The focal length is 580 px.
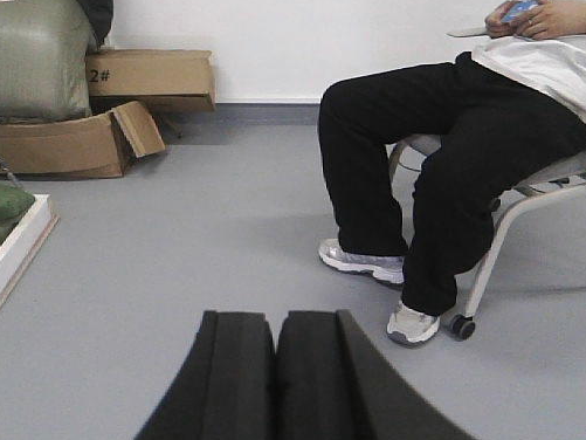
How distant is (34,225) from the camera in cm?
175.5

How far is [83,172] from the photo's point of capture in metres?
2.154

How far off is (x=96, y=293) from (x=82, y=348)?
0.215 m

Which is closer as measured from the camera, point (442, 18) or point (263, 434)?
point (263, 434)

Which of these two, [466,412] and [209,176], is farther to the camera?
[209,176]

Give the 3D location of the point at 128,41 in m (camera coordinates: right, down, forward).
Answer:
(-0.707, -0.765, 2.449)

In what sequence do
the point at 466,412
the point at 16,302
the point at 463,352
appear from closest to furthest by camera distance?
the point at 466,412 < the point at 463,352 < the point at 16,302

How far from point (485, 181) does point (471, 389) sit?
468 millimetres

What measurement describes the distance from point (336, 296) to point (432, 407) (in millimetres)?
1501

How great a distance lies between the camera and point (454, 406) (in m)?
1.265

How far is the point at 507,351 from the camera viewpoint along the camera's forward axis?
55.56 inches

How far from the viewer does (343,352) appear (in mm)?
106

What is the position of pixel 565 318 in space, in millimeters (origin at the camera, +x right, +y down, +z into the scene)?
(692, 251, 1519)

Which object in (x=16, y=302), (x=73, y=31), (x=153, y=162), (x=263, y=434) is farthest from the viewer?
(x=153, y=162)

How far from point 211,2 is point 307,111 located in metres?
0.628

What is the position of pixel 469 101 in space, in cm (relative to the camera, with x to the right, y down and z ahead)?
(40.0, -27.0, 132.7)

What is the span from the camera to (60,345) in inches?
55.21

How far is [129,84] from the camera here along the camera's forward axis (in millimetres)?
2243

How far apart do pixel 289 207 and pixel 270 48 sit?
0.835 m

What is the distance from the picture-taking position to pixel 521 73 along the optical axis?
1.269 meters

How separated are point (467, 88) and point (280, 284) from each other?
2.330 ft

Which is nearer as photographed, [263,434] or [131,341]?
[263,434]

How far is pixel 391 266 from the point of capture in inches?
64.14
